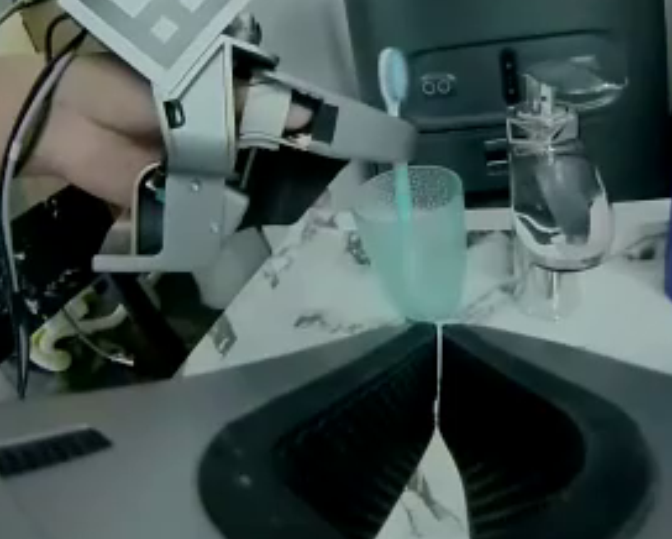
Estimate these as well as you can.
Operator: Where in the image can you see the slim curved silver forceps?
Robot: not visible
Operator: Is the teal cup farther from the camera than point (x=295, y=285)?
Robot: nope
